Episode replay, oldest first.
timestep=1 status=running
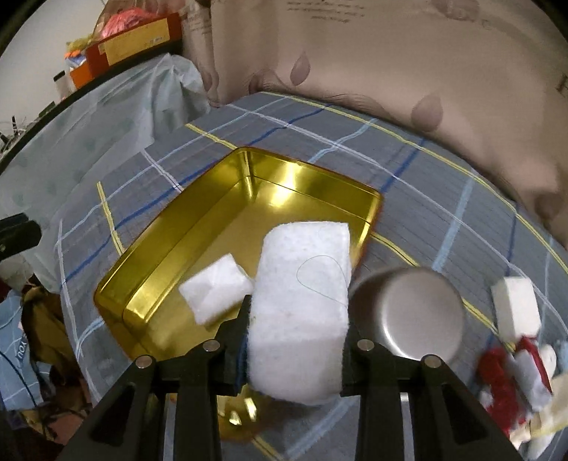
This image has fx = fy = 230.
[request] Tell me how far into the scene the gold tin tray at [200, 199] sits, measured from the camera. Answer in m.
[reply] Approx. 0.239 metres.
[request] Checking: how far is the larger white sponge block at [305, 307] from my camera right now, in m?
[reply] Approx. 0.084 metres.
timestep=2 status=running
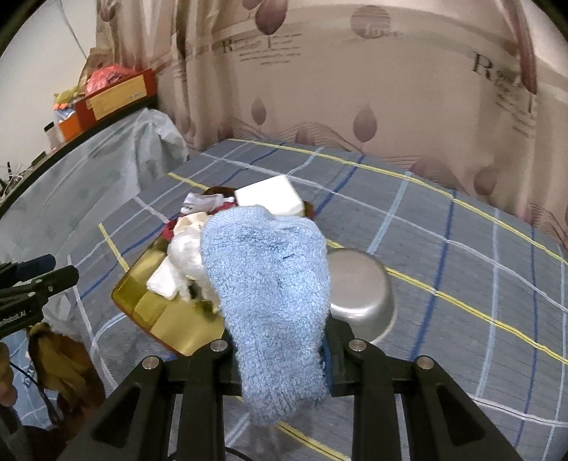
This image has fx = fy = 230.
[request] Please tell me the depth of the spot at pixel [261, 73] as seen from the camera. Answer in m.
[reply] Approx. 0.474 metres.
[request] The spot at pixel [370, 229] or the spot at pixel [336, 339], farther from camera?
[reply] The spot at pixel [370, 229].
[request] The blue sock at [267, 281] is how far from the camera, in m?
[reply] Approx. 0.091 metres.
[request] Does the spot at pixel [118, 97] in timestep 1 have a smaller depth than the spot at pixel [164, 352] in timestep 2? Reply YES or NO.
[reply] NO.
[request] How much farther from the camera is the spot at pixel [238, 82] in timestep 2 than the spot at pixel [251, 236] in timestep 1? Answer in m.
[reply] 0.293 metres.
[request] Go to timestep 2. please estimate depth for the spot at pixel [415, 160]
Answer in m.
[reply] Approx. 0.402 metres.
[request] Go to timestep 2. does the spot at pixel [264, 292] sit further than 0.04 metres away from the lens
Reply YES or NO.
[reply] YES.
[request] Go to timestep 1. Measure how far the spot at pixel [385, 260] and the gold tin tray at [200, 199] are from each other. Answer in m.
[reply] Approx. 0.206 metres.
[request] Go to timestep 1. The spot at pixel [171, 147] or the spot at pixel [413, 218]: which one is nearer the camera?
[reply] The spot at pixel [413, 218].
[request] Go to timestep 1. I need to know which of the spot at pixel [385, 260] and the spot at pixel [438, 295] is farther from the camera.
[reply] The spot at pixel [385, 260].
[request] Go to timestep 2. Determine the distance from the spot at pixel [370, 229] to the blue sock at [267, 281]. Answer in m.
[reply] Approx. 0.272 metres.
